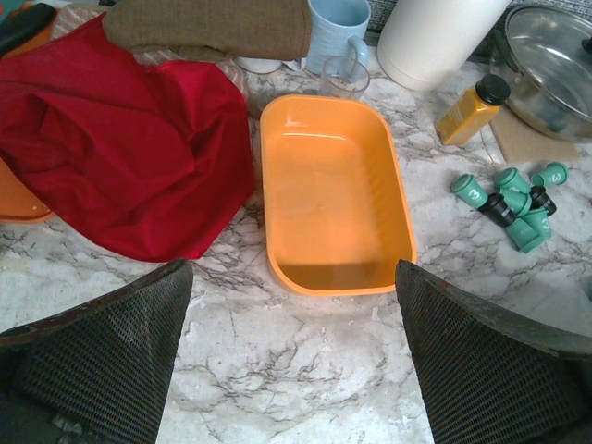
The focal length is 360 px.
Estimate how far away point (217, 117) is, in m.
0.47
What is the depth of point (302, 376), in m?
0.38
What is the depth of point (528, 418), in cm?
6.5
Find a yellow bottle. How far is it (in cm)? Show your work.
Location: (475, 108)
Edge pixels: (459, 98), (485, 123)
Apparent size = sqrt((485 - 459)^2 + (123 - 98)^2) = 36 px
Actual size: about 5.0 cm
Distance from the camera = focal length * actual size / apparent size = 360 * 5.0 / 36 = 50.0 cm
